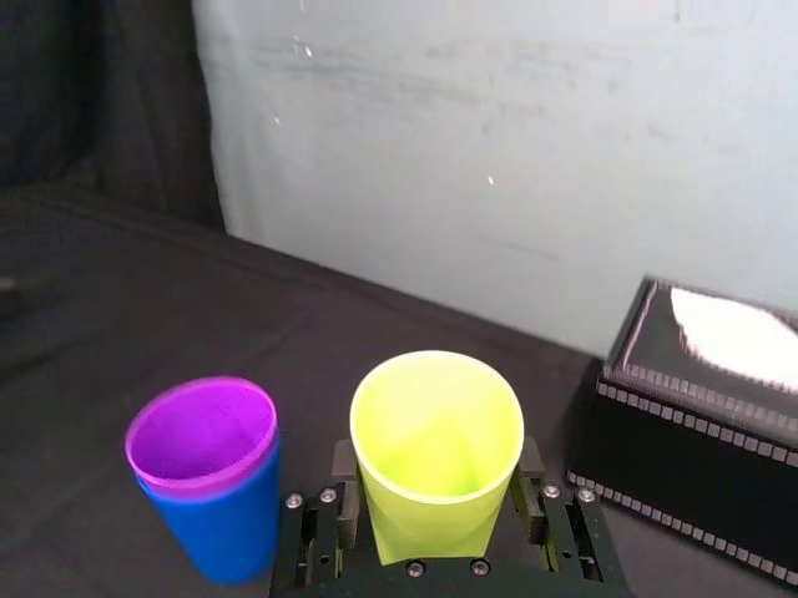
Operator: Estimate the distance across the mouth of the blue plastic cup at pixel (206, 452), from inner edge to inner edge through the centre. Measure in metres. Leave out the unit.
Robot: 0.057
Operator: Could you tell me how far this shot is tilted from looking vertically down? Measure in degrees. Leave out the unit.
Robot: 58
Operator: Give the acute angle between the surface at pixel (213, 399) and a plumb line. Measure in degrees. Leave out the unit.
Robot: 10
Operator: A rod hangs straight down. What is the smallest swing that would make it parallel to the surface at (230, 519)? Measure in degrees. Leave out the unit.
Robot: 7
